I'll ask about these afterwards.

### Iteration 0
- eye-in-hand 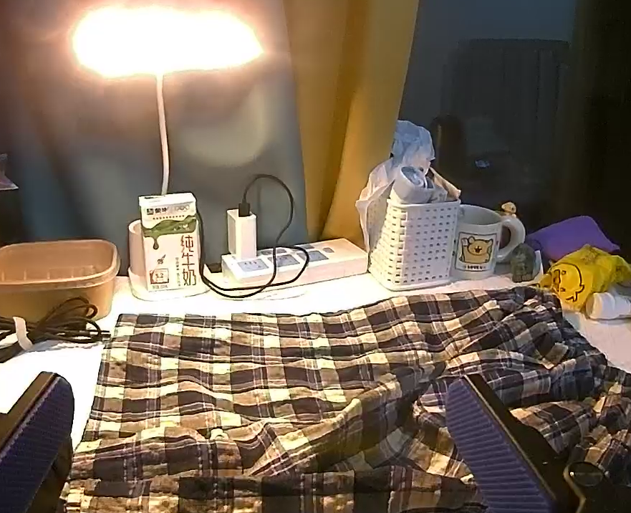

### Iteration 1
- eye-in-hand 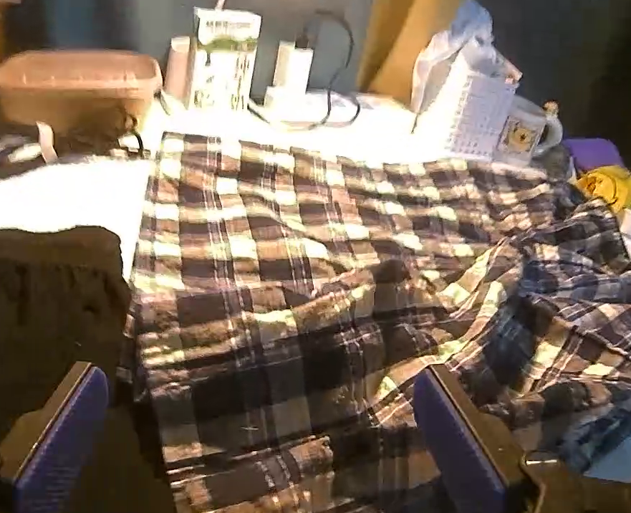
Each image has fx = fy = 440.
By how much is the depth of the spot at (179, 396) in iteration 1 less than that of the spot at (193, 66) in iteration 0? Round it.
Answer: 9 inches

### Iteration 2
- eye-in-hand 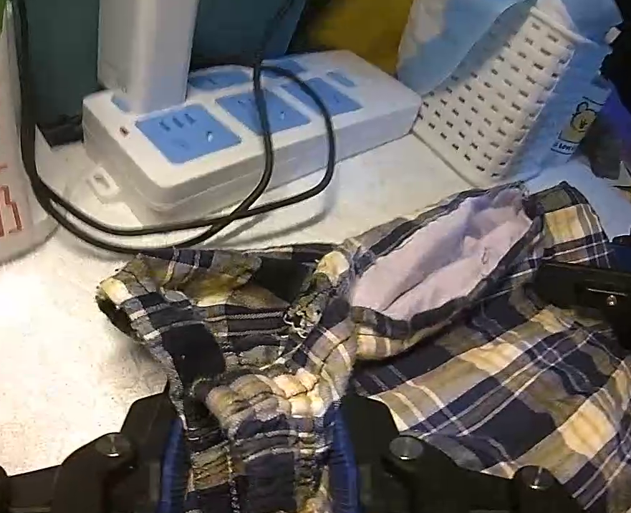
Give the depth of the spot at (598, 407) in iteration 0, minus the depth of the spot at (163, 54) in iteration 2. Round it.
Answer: 6 inches
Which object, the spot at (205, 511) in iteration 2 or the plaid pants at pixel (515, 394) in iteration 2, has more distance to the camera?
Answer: the plaid pants at pixel (515, 394) in iteration 2

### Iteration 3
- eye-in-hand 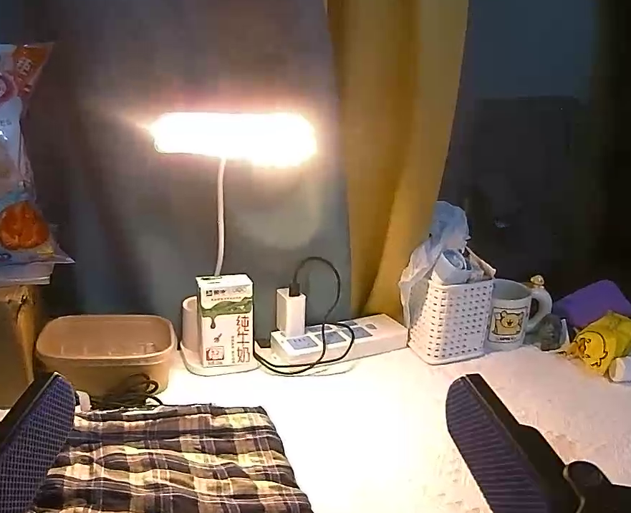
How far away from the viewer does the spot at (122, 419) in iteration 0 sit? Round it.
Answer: 12 inches
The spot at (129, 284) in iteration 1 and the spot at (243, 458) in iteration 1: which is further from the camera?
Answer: the spot at (129, 284) in iteration 1
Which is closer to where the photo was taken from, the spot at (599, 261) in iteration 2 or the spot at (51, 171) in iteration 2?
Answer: the spot at (51, 171) in iteration 2
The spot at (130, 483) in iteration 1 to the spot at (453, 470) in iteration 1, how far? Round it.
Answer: 6 inches
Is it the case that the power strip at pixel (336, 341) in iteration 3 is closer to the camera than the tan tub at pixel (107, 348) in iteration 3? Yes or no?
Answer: no
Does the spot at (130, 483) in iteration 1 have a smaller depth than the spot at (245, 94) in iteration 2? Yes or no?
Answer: yes
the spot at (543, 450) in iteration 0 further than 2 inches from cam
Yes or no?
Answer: yes
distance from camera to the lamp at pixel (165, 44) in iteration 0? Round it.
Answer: 14 inches
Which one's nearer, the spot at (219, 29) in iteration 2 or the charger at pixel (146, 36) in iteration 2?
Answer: the charger at pixel (146, 36) in iteration 2
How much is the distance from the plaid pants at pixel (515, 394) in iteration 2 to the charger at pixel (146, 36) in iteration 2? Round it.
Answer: 7 inches
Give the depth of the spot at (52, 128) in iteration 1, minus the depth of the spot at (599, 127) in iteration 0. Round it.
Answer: -23 inches
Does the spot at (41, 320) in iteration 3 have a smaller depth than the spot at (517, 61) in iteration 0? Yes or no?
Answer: yes
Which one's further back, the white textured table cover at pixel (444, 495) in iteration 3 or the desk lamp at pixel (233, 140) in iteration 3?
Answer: the desk lamp
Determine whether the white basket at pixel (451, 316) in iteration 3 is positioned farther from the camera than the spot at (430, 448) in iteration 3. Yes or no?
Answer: yes
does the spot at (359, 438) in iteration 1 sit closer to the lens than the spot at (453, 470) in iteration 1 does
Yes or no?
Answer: no
